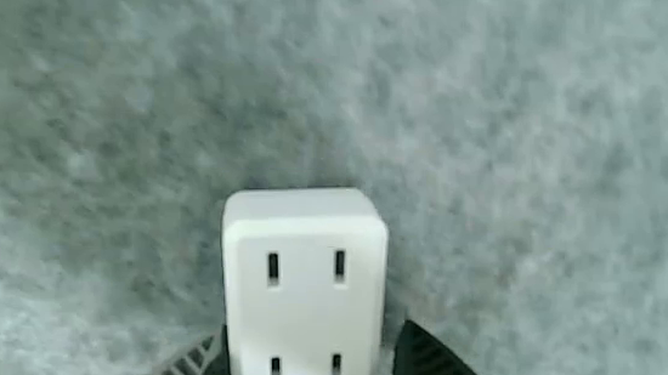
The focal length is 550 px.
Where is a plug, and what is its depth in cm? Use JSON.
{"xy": [305, 250], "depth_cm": 9.7}
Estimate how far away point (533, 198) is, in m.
0.117
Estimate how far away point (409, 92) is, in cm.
10.9
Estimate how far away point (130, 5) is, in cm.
10.2
